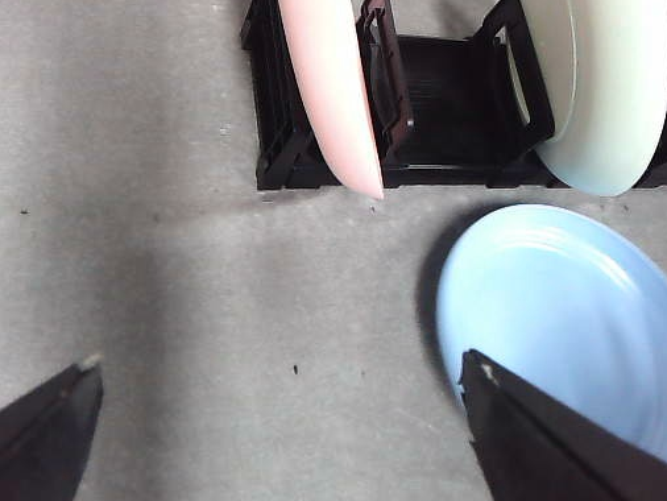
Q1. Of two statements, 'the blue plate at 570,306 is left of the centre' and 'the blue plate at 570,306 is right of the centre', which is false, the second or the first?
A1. the first

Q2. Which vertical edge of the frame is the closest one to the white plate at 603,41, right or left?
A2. right

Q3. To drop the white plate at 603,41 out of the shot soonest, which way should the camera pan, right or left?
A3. left

